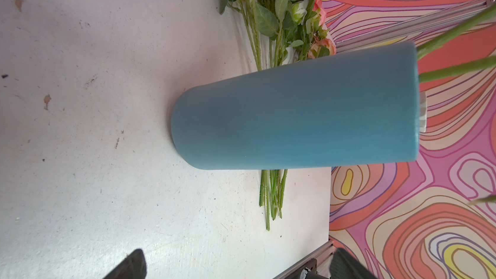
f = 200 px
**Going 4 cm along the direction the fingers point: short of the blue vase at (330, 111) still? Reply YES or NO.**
YES

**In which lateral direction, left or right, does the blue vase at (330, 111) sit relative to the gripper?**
Right

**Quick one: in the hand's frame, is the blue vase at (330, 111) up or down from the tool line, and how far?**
5.1 cm up

